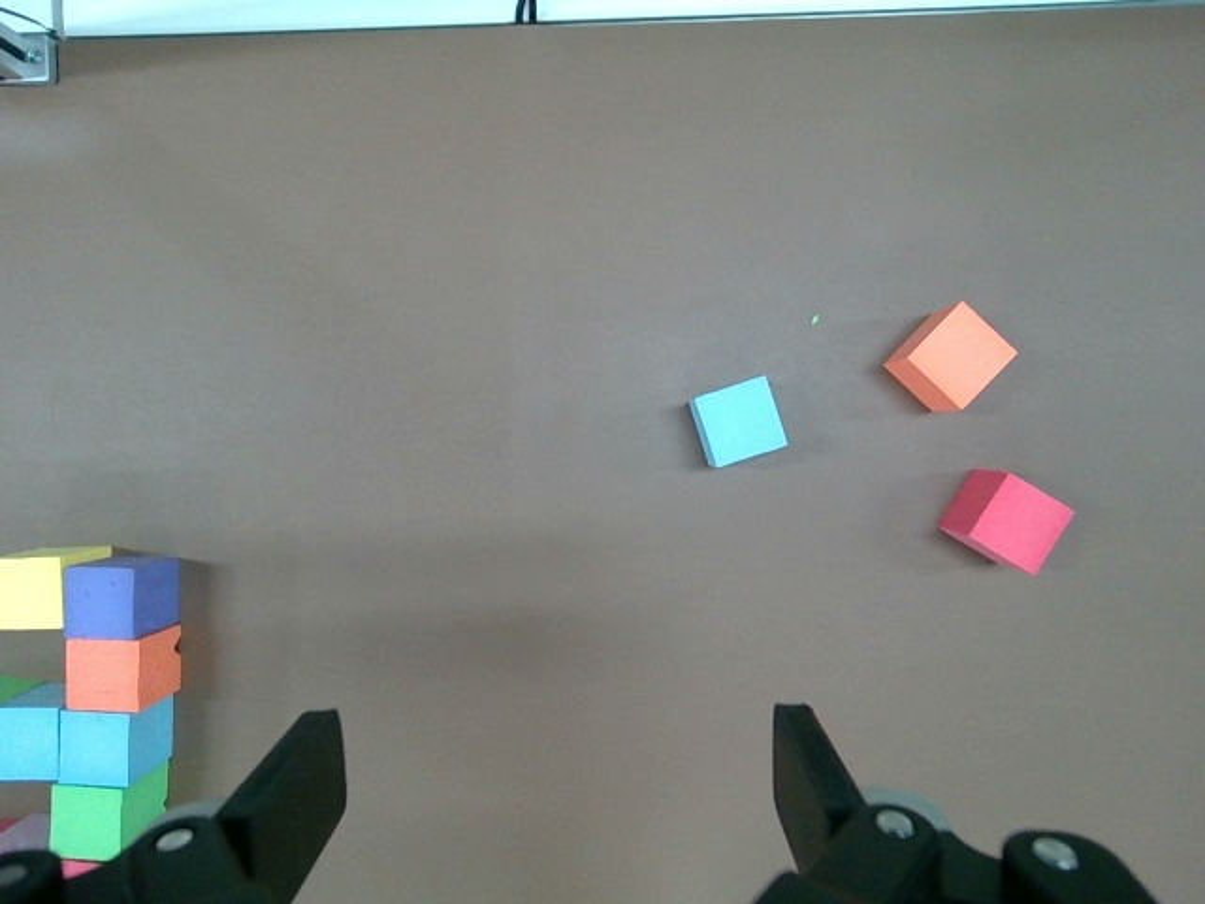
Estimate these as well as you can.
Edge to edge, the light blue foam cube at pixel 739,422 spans 6.1 cm.
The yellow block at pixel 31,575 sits 59.5 cm from the camera.
